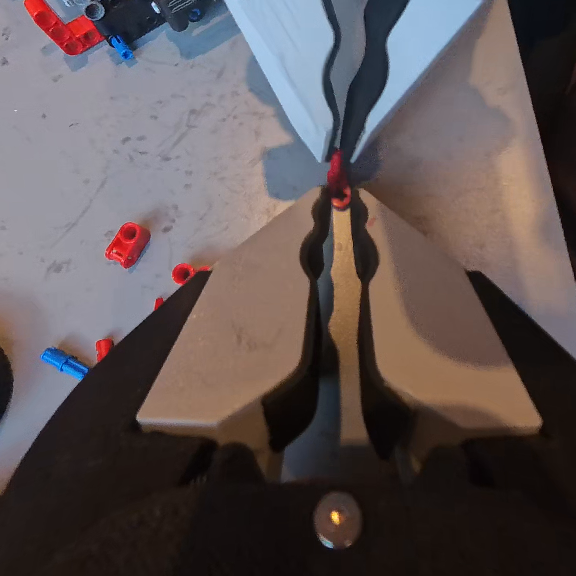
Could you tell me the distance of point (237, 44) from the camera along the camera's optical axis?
163 millimetres

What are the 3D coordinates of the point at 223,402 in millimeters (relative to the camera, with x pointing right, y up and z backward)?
(-10, -18, -73)

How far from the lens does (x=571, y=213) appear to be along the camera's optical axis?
0.182 meters

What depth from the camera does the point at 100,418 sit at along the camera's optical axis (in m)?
0.073

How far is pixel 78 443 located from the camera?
2.77 inches

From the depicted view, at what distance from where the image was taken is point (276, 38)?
91 mm

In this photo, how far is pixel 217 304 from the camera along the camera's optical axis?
3.55 inches

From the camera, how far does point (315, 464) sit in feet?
0.469

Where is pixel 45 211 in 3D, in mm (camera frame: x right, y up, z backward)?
(-89, 31, -166)

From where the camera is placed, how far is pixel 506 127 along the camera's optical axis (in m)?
0.143

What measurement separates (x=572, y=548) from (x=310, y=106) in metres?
0.105

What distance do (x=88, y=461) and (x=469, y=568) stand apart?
0.053 meters

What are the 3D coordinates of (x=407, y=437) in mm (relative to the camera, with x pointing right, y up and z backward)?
(21, -25, -73)

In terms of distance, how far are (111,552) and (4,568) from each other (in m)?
0.014

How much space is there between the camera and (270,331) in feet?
0.273
